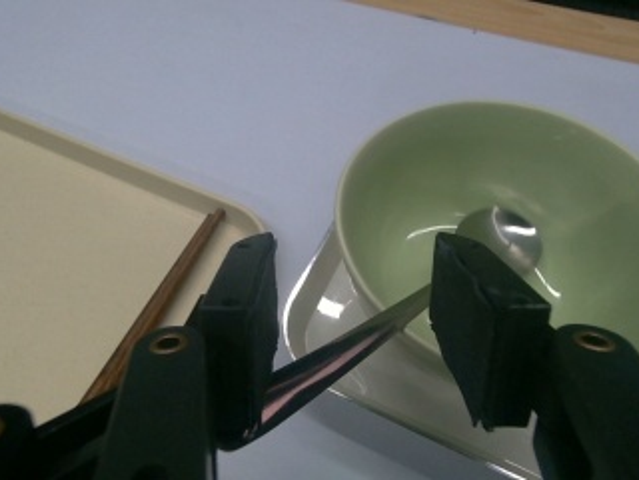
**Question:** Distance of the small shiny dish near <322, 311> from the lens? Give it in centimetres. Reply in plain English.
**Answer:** In camera coordinates, the small shiny dish near <322, 311> has a depth of 20.3 centimetres.

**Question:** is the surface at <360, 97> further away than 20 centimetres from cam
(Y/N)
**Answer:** Y

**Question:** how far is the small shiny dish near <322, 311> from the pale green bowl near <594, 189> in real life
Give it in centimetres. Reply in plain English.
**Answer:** A string stretched from the pale green bowl near <594, 189> to the small shiny dish near <322, 311> would measure 12.6 centimetres.

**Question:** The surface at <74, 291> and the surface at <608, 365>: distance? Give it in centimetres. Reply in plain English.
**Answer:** The distance from the surface at <74, 291> to the surface at <608, 365> is 22.1 centimetres.

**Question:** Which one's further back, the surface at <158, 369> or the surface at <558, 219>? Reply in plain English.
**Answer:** Between the surface at <558, 219> and the surface at <158, 369>, the one that lies farther from the camera is the surface at <558, 219>.

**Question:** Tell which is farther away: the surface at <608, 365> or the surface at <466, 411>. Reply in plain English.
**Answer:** Comparing the surface at <466, 411> and the surface at <608, 365>, the more distant object is the surface at <466, 411>.

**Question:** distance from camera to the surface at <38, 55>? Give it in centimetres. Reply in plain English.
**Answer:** The depth at the surface at <38, 55> is 32.6 centimetres.

